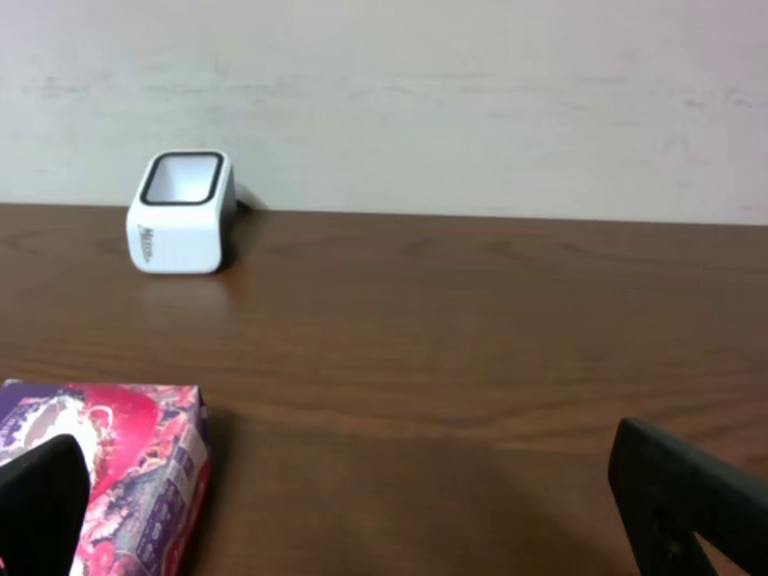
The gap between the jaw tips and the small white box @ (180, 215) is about 410mm.
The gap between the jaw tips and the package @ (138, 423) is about 186mm.
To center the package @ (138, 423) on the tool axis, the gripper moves 97mm left and 93mm down.
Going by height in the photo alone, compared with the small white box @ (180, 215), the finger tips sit lower.
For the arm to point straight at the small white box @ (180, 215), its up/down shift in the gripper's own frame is 64mm down.
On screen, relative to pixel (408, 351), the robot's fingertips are lower.
